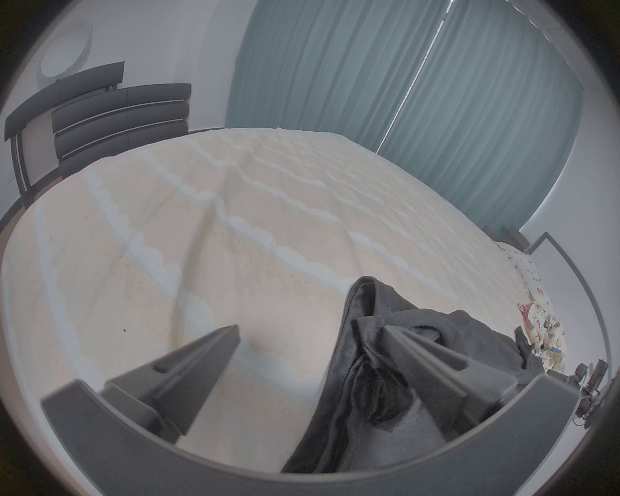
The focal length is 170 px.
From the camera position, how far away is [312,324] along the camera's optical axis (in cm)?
10.3

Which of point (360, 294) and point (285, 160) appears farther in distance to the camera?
point (285, 160)

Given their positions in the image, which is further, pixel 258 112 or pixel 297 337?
pixel 258 112

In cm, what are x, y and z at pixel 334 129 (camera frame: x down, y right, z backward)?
(-101.1, 21.5, -123.5)

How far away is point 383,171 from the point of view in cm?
55.6

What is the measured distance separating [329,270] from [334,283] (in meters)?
0.012

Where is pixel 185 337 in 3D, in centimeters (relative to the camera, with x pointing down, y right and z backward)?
(4.7, -6.5, -7.0)

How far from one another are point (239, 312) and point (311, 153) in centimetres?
40.0

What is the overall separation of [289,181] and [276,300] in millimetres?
182

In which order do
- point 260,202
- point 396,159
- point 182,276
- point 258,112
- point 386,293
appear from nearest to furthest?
1. point 182,276
2. point 386,293
3. point 260,202
4. point 396,159
5. point 258,112

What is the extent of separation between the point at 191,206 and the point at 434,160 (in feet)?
5.176

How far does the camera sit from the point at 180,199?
0.136 metres

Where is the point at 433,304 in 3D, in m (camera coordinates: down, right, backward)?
(0.064, 0.139, -0.155)

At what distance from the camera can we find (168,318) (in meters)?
0.071

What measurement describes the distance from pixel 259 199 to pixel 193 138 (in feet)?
0.675

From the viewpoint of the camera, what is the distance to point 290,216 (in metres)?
0.175

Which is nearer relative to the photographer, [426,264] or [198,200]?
[198,200]

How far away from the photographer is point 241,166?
0.218 metres

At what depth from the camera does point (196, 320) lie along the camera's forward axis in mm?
78

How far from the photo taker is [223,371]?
68mm

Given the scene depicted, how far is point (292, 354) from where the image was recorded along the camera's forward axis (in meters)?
0.086

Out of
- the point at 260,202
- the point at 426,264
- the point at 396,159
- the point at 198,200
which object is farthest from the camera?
the point at 396,159

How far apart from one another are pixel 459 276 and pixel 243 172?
37.8 cm
